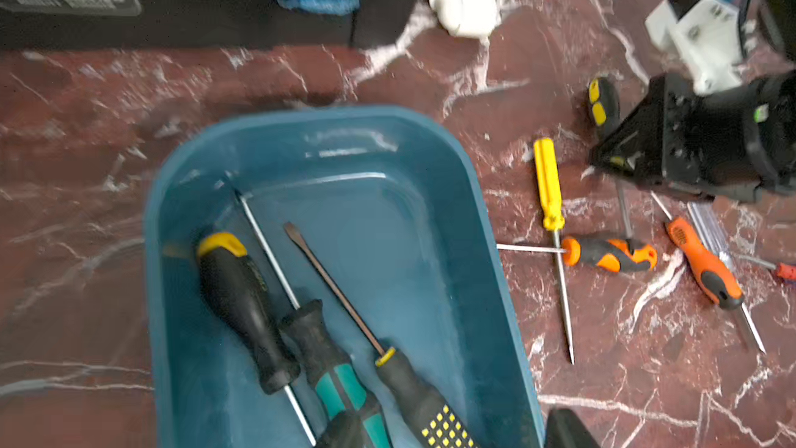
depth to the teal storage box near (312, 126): 22.6 cm.
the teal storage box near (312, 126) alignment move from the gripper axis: 7.7 cm left, then 1.7 cm up.
